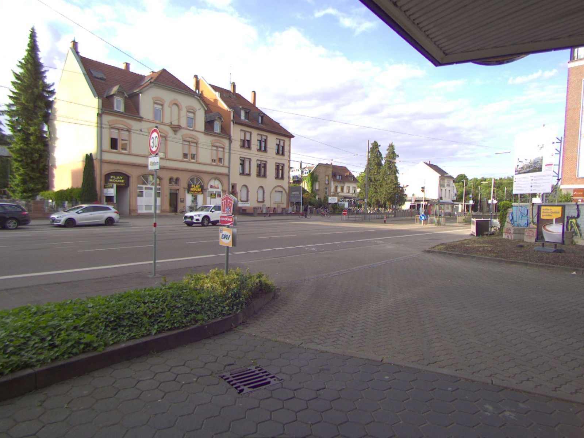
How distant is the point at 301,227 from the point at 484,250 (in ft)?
46.8

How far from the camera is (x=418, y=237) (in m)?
19.6

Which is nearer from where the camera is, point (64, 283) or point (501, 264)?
point (64, 283)

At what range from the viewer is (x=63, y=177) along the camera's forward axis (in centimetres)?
3622

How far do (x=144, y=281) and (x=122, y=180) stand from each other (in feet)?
98.7

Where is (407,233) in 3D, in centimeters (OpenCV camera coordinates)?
(737, 89, 2335)

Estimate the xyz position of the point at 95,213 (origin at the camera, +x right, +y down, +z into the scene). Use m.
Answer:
(-13.78, -0.39, 24.57)

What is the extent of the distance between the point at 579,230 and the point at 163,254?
17.6m

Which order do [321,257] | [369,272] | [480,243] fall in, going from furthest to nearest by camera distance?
[480,243], [321,257], [369,272]

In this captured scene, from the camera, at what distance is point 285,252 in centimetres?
1320

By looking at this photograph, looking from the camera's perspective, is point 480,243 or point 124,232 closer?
point 480,243

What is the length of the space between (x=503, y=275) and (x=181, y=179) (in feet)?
116

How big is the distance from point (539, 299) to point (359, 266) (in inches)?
181

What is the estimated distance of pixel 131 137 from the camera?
34212 mm

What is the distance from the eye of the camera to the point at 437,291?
7.18 metres

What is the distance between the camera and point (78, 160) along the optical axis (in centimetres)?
3359

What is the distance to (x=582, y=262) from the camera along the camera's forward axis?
9524 mm

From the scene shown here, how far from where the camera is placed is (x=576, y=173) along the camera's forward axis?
33703 mm

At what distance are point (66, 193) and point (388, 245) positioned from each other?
29708 mm

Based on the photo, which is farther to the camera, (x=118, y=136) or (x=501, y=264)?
(x=118, y=136)

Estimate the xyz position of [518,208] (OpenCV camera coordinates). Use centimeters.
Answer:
(1296, -58, 2136)

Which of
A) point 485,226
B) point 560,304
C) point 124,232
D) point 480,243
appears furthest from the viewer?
point 485,226

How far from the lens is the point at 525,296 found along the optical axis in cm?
660
